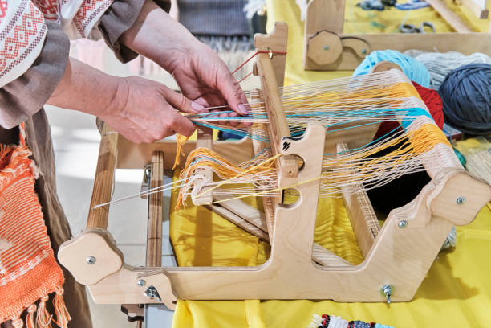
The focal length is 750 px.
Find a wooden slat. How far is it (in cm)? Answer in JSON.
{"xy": [260, 227], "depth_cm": 100.2}
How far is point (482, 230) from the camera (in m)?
1.029
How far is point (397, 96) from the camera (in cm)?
98.1
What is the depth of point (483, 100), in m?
1.175
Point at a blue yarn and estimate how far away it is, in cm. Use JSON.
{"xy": [399, 59], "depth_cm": 119.3}
